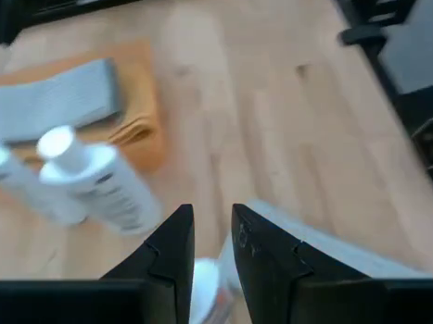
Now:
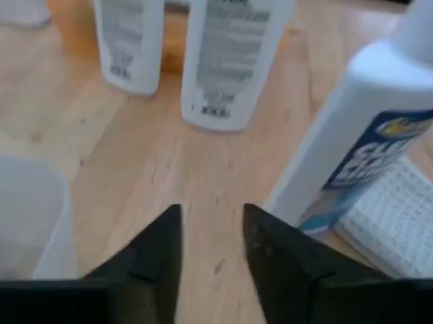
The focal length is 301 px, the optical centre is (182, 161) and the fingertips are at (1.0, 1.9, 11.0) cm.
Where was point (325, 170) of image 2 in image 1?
out of view
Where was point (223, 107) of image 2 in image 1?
[133, 224]
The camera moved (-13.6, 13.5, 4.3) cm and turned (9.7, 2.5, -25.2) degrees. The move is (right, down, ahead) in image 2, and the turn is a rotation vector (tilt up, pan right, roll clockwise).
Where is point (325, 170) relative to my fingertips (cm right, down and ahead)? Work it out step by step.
Match in image 1: out of view, so can't triangulate
Depth by eye ~ 13.2 cm
Right of the camera = (x - centre x) * depth / focal length = (325 - 182) * 13.2 / 301 = 6.3 cm
Down from the camera = (y - centre y) * depth / focal length = (170 - 161) * 13.2 / 301 = 0.4 cm
From the fingertips = (right, down, depth) - fingertips = (6.3, 0.4, 13.2) - (1.0, 1.9, 11.0) = (5.3, -1.5, 2.2) cm
Is that point where the fingertips would close? no
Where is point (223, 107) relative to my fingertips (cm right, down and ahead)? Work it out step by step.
Match in image 1: (133, 224)
Lens distortion: small
Without the rotation = (133, 224) rotated by (-9.7, -2.5, 25.2) degrees = (82, 247)
Shift in x = 82 - 223 = -141 px
Pixels from centre = 82 - 182 = -100 px
Depth = (focal length * move right - pixels from centre * move ahead) / shift = (301 * (-13.6) - (-100) * 4.3) / (-141) = (-4093.6 - (-430)) / (-141) = -3663.6 / (-141) = 26.0 cm
Right of the camera = (x - centre x) * depth / focal length = (223 - 182) * 26.0 / 301 = 3.5 cm
Down from the camera = (y - centre y) * depth / focal length = (107 - 161) * 26.0 / 301 = -4.7 cm
From the fingertips = (right, down, depth) - fingertips = (3.5, -4.7, 26.0) - (1.0, 1.9, 11.0) = (2.5, -6.6, 15.0) cm
Is that point where the fingertips would close? no
